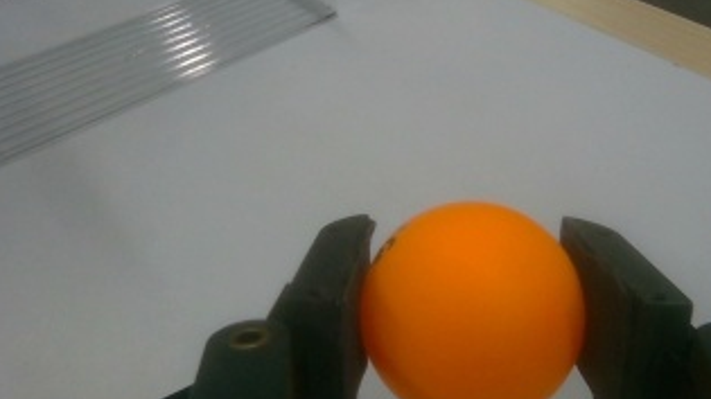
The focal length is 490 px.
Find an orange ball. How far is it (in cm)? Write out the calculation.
Location: (470, 298)
Edge pixels: (362, 315), (583, 315)
Size in pixels = 583 - 362 = 221 px
Real size ≈ 3.6 cm
Distance from the camera = focal length * real size / size in pixels = 490 * 3.6 / 221 = 8.0 cm
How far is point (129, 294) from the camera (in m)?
0.20
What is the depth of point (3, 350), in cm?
18.2
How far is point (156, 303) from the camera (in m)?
0.19
